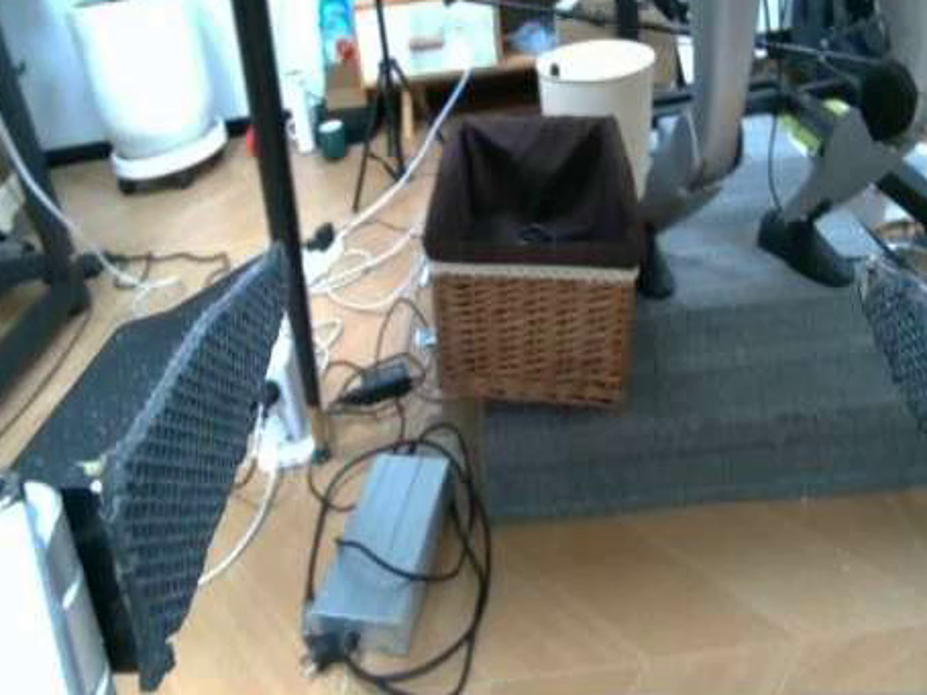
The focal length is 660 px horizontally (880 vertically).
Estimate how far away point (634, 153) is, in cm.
138.2
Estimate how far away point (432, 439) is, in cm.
120.5
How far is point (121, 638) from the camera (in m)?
0.074
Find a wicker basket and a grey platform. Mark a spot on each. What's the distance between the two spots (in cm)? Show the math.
Wicker basket: pixel (528, 331), depth ≈ 99.5 cm
Grey platform: pixel (762, 396), depth ≈ 101.1 cm
Offset in the image plane ≈ 36.9 cm
Depth offset = 101.1 - 99.5 = 1.6 cm
Distance = sqrt(offset in the image plane^2 + depth offset^2) = sqrt(36.9^2 + 1.6^2) = 36.9 cm
